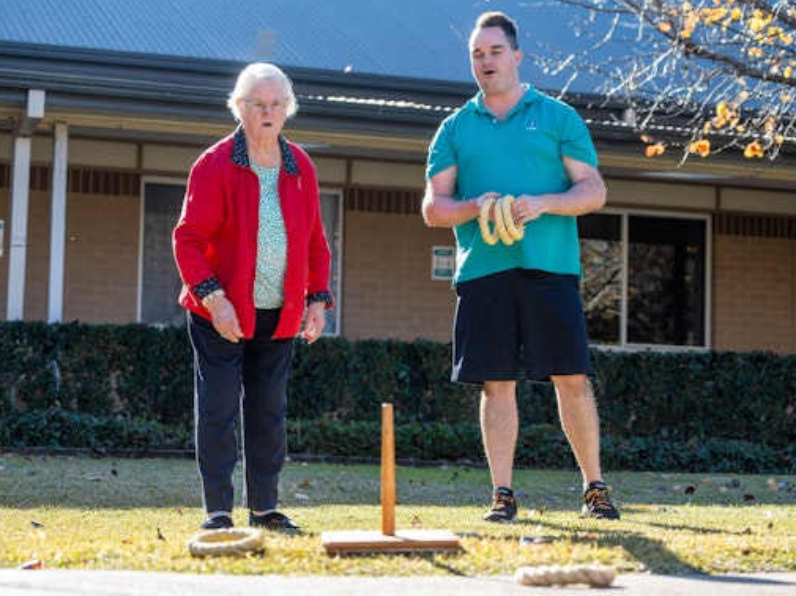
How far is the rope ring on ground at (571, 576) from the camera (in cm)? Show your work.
Edges: (514, 576), (616, 576)
Physical size ≈ 29.6 cm
Apparent size = 616 - 514 = 102 px
Focal length ≈ 1550 px
Depth = focal length × physical size / apparent size = 1550 × 29.6 / 102 = 449.8 cm
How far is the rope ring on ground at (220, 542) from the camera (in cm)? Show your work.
Edges: (187, 544), (264, 540)
Physical size ≈ 24.5 cm
Apparent size = √((264 - 187)² + (544 - 540)²) = 77 px
Depth = focal length × physical size / apparent size = 1550 × 24.5 / 77 = 493.2 cm
